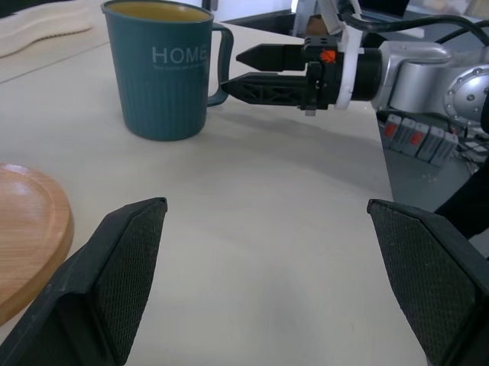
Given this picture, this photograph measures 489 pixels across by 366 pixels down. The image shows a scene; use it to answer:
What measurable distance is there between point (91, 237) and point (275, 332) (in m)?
0.109

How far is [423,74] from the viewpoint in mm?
239

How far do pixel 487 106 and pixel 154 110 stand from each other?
0.258 m

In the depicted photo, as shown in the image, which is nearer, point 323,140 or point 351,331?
point 351,331

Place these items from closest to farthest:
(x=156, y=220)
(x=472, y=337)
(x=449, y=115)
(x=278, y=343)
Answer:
1. (x=472, y=337)
2. (x=156, y=220)
3. (x=278, y=343)
4. (x=449, y=115)

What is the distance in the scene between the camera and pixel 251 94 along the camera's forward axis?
27.1cm

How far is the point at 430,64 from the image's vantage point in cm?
24.0

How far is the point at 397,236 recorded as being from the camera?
0.085 m

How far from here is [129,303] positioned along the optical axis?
7.1 centimetres

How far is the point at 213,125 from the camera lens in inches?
11.57

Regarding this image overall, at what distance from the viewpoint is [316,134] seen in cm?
30.8

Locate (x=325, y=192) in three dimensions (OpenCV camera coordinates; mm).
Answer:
(64, 7, 239)

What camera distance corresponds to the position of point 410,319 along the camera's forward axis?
79 millimetres

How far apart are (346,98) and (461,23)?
0.325 feet

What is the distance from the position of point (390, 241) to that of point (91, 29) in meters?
0.568

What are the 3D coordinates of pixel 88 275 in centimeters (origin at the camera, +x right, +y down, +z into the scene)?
(-3.1, 1.8, 5.9)

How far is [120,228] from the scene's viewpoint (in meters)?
0.072

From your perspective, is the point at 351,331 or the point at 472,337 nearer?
the point at 472,337

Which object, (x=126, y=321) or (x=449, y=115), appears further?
(x=449, y=115)

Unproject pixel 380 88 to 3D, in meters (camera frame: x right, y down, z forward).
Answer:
(0.117, -0.083, 0.256)

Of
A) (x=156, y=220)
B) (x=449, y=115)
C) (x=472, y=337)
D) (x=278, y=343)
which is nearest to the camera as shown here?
(x=472, y=337)

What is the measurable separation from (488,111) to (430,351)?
0.769 feet
